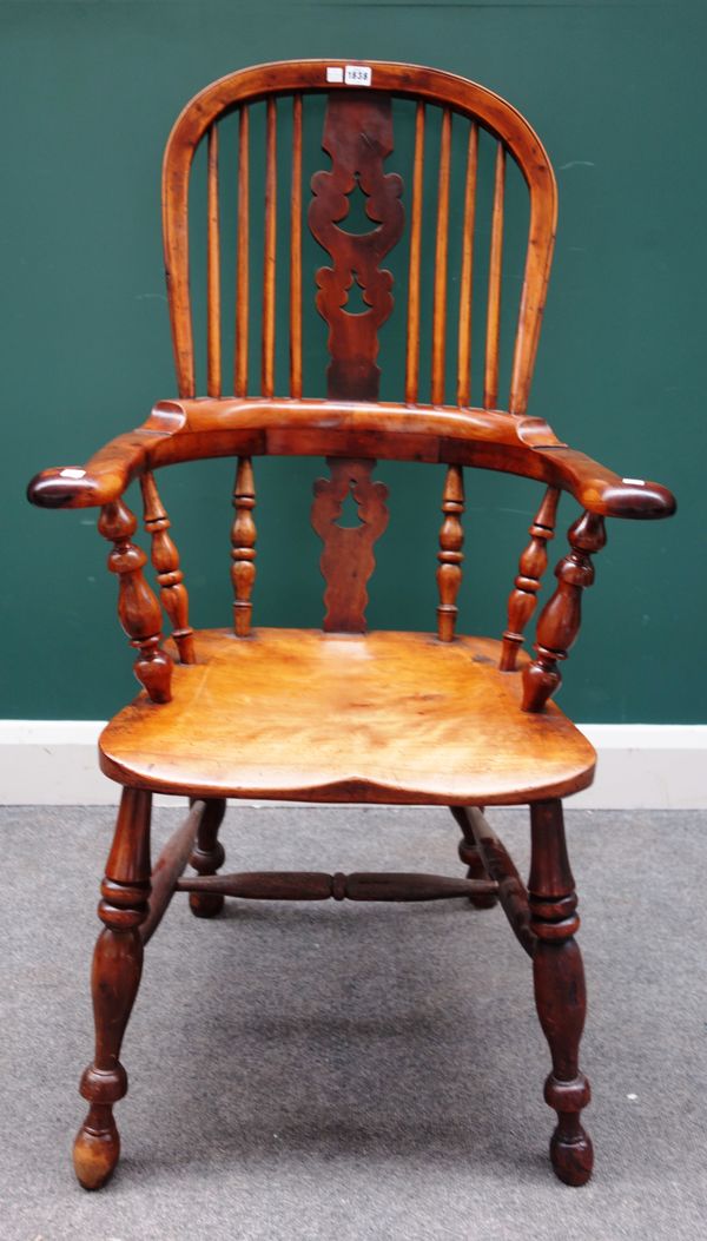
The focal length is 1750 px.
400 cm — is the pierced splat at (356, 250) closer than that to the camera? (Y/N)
Y
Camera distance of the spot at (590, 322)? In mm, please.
It's about 2625 mm away.
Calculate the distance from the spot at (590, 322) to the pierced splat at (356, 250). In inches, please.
Estimated: 20.1 in.
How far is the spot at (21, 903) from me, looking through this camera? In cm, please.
Approximately 246.8 cm.
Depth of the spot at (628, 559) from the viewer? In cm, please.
273.1 cm or so.
